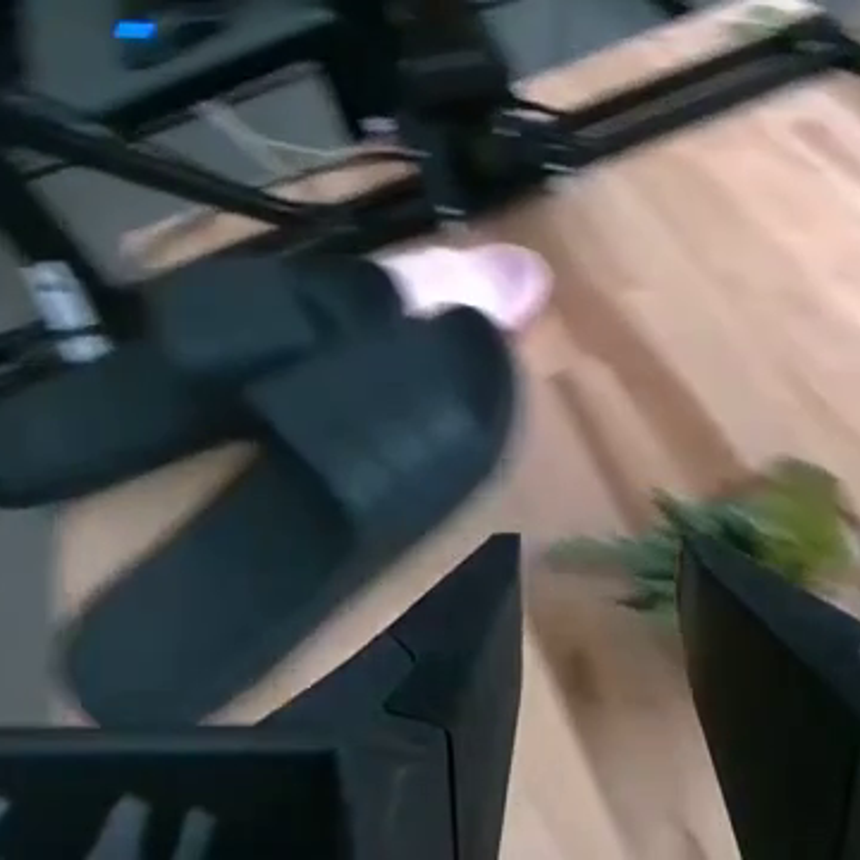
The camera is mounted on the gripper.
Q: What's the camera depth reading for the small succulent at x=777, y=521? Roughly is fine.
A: roughly 40 cm
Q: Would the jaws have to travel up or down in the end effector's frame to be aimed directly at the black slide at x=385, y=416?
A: down
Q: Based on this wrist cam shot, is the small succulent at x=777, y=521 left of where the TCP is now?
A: no
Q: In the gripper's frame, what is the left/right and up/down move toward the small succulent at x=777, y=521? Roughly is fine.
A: right by 11 cm; down by 13 cm
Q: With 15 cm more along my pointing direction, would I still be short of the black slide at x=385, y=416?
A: yes
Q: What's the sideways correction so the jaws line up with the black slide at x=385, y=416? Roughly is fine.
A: left by 8 cm
